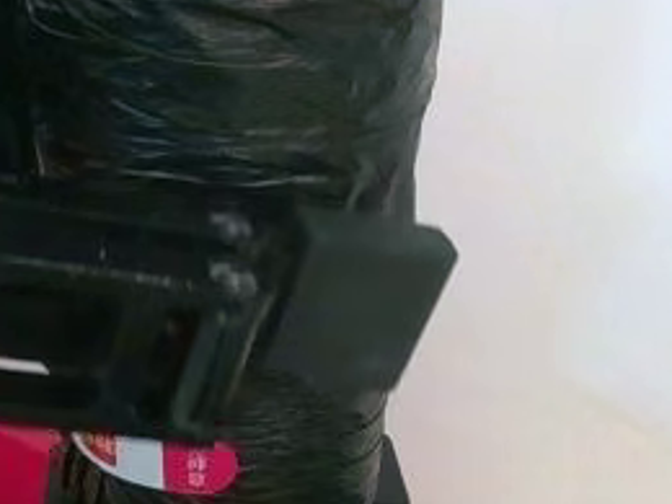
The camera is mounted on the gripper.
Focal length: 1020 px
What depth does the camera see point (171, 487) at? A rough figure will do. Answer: 14 centimetres or so.
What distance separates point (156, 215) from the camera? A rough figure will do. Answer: Somewhere near 11 centimetres.
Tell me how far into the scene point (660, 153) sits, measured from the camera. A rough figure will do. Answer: Depth: 32 centimetres.
